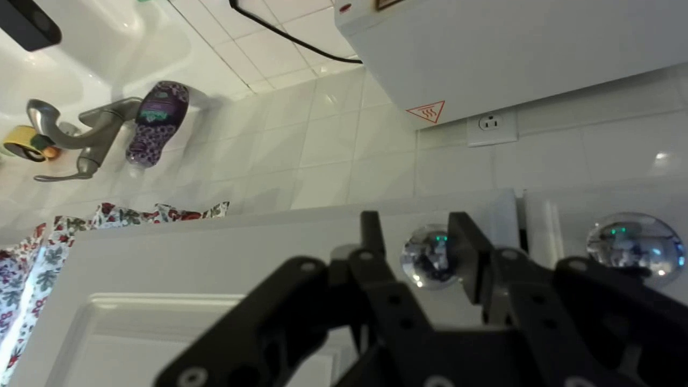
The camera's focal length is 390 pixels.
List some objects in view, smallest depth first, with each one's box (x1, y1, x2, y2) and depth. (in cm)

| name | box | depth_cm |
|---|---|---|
| shiny metal cabinet knob | [586, 212, 686, 289] | 15.7 |
| shiny metal cabinet knob | [400, 224, 457, 290] | 19.1 |
| white cabinet door | [11, 190, 518, 387] | 28.8 |
| white electrical outlet | [467, 109, 518, 147] | 59.1 |
| floral curtain | [0, 202, 230, 387] | 84.0 |
| purple soap bottle | [126, 81, 189, 168] | 87.5 |
| white sink | [0, 0, 249, 136] | 101.8 |
| metal faucet | [26, 97, 142, 182] | 102.8 |
| yellow round object | [2, 125, 52, 162] | 116.4 |

